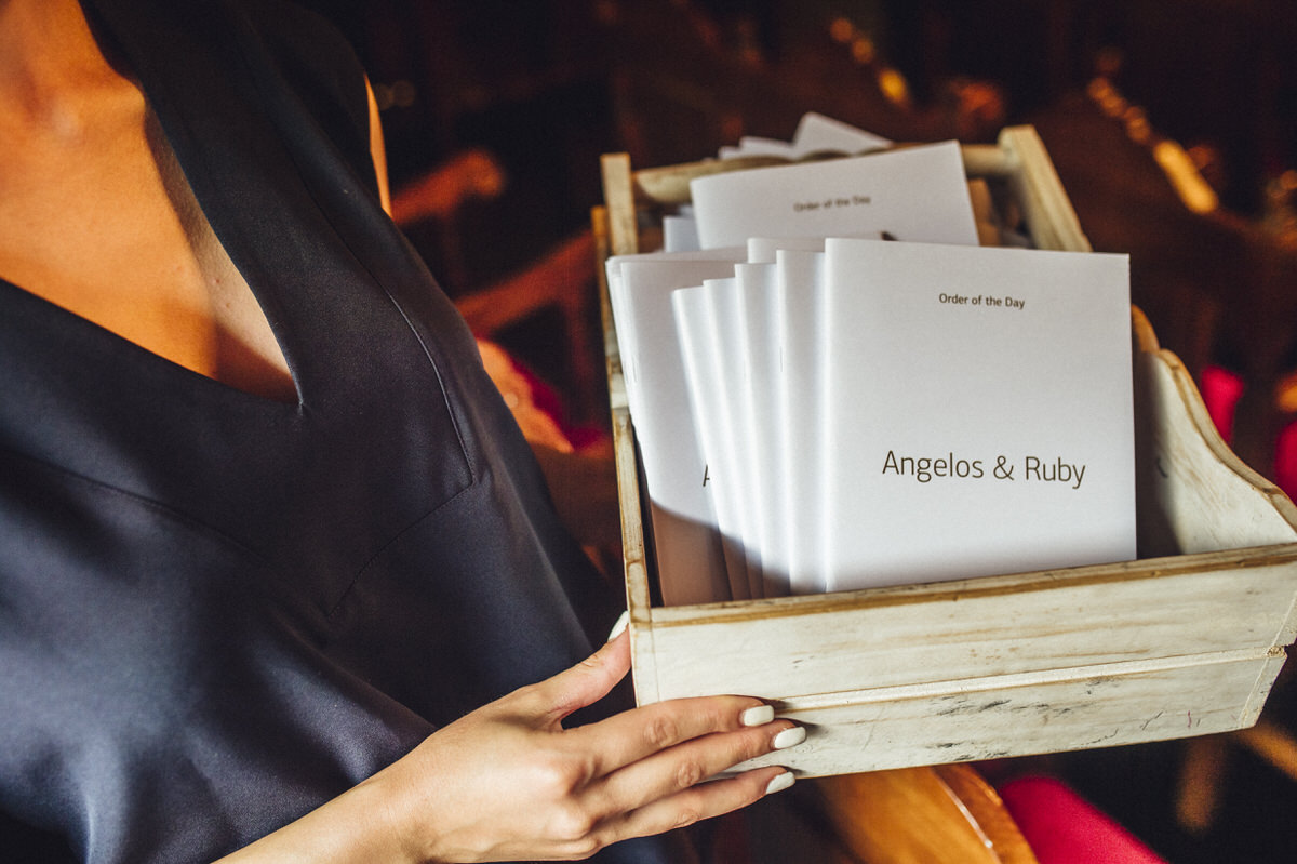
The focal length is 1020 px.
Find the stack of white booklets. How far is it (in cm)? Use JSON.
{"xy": [871, 384], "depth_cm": 46.0}
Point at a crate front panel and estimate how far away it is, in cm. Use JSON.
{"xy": [1027, 718], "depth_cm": 45.4}
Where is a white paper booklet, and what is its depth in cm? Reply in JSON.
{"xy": [669, 417], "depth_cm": 49.1}
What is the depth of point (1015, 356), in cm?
47.6
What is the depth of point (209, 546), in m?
0.413
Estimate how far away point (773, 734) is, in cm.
43.8
